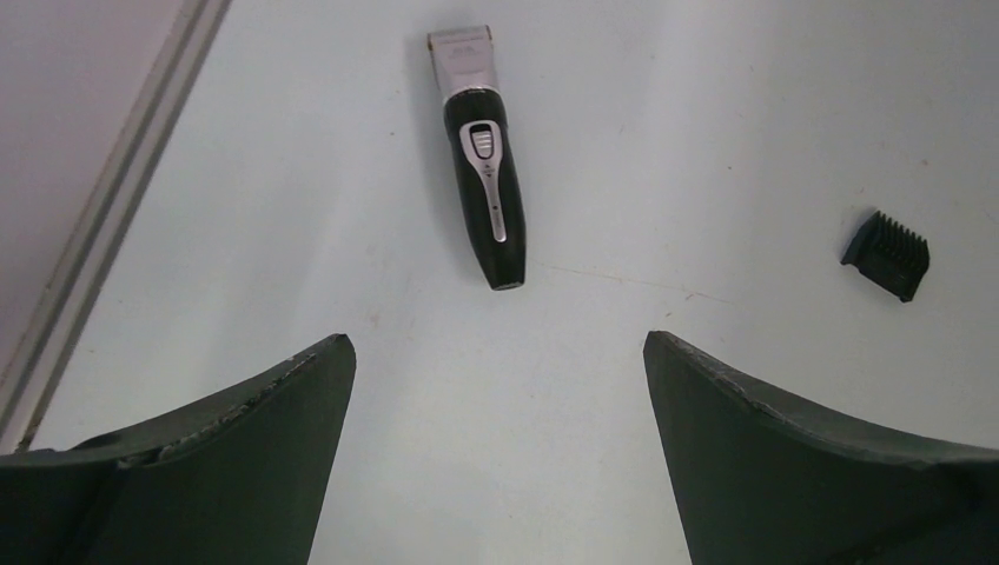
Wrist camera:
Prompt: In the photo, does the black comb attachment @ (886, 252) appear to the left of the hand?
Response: No

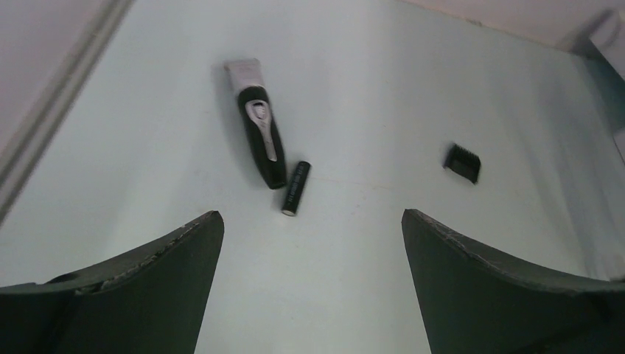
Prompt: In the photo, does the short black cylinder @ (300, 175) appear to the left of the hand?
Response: Yes

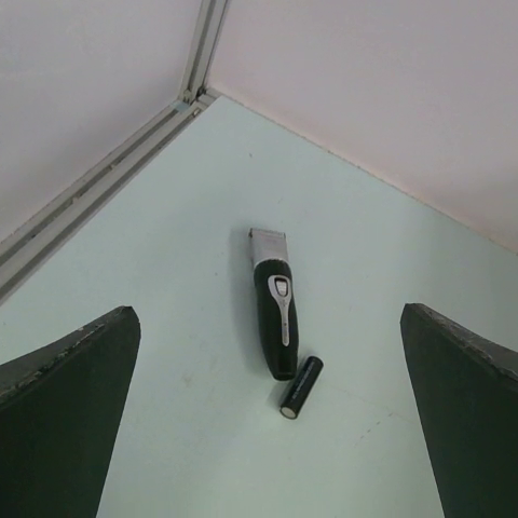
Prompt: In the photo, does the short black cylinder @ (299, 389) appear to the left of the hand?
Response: No

